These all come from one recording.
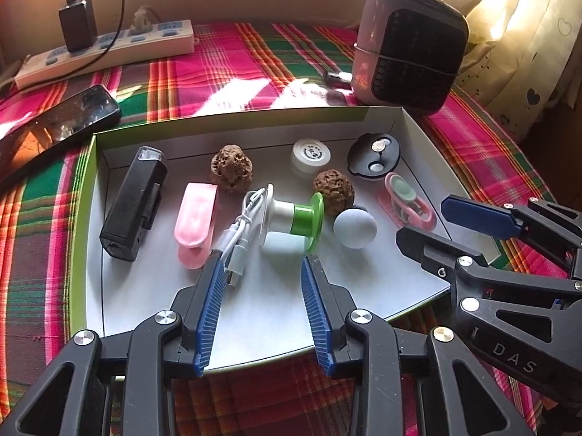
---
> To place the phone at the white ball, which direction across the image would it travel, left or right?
right
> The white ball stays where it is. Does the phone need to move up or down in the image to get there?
down
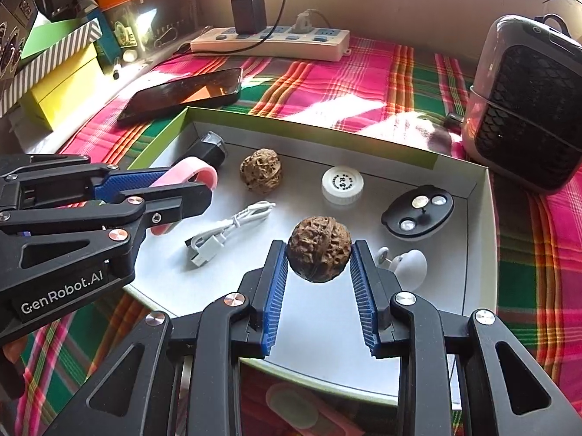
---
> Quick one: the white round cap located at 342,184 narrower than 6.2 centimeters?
yep
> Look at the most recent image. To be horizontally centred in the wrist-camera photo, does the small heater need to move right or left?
left
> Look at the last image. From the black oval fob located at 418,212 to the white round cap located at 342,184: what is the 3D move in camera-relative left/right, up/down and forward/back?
left 4.5 centimeters; up 1.7 centimeters; forward 1.5 centimeters
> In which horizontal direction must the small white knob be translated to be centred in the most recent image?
left
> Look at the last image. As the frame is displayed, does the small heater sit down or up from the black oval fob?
up
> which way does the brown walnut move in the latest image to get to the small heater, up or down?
up
